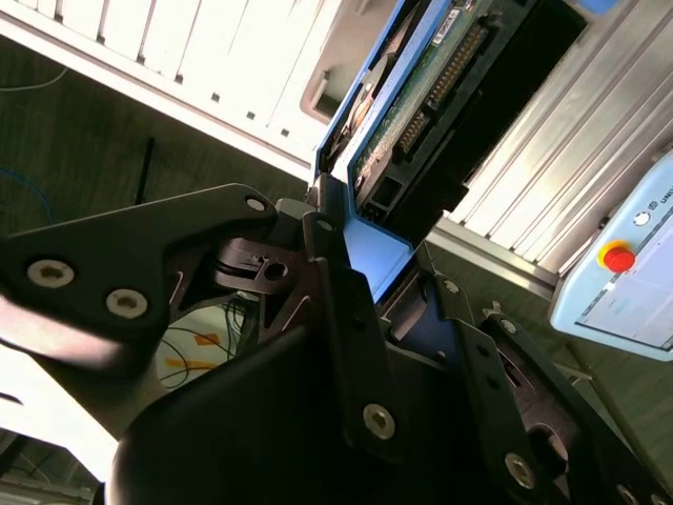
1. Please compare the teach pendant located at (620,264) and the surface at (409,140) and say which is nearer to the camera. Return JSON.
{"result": "surface at (409,140)"}
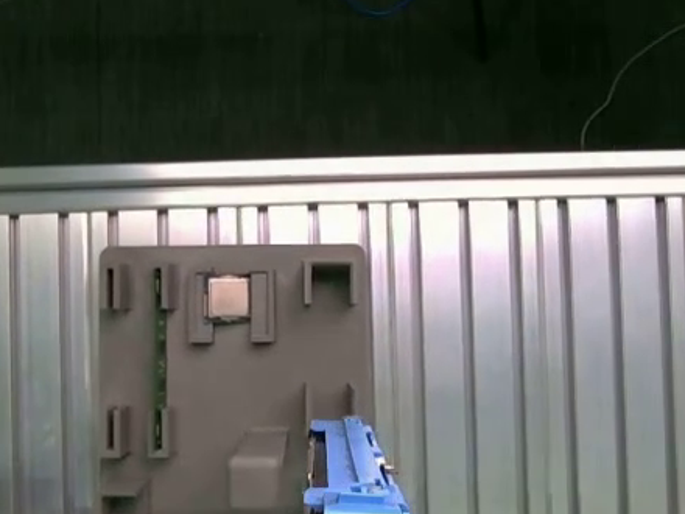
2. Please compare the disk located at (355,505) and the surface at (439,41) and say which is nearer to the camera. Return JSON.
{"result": "disk located at (355,505)"}
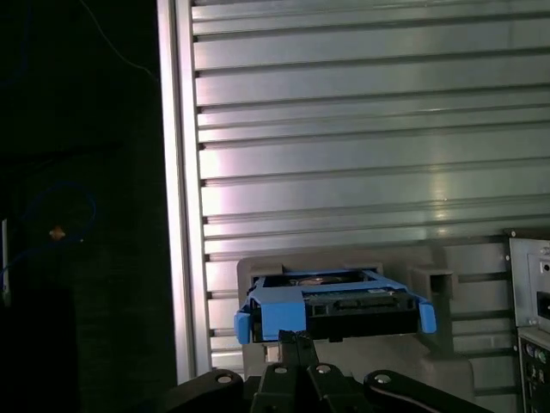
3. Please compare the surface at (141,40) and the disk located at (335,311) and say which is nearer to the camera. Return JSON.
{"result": "disk located at (335,311)"}
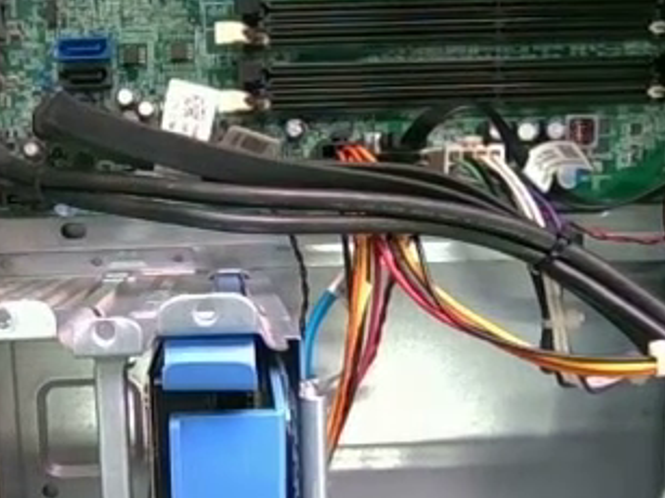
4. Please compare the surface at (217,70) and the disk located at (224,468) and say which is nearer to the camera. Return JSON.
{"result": "disk located at (224,468)"}
